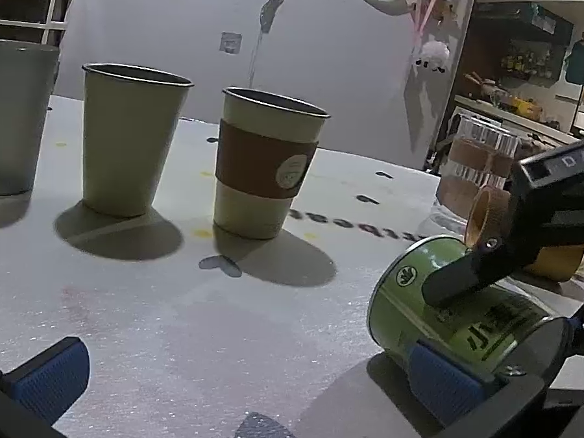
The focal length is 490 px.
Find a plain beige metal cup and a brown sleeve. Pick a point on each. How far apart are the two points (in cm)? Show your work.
Plain beige metal cup: pixel (133, 138), depth ≈ 32.4 cm
Brown sleeve: pixel (269, 164), depth ≈ 33.7 cm
Difference in the image plane ≈ 9.5 cm
Depth difference = 33.7 - 32.4 = 1.3 cm
Straight-line distance = √(difference in the image plane² + depth difference²) = √(9.5² + 1.3²) = 9.6 cm
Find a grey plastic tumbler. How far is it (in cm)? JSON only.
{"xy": [10, 119], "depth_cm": 31.4}
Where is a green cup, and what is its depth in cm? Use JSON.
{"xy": [457, 307], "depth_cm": 19.8}
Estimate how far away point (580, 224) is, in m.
0.155
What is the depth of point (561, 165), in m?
0.154
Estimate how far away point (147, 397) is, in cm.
18.9
